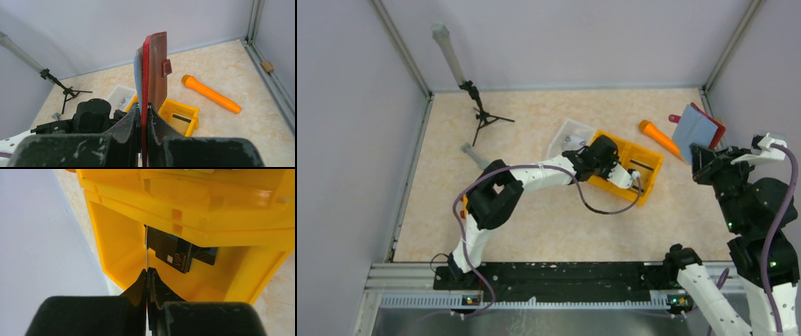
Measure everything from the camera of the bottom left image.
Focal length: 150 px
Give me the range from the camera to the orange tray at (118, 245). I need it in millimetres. Its depth is about 211 millimetres.
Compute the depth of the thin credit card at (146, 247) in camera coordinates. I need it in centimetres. Its depth is about 24.4 centimetres.
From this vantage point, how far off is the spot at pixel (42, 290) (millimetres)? 423 millimetres or so.
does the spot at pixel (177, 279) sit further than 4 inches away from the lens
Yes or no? yes
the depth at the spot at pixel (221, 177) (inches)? Approximately 5.0 inches.
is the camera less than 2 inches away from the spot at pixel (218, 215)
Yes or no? no
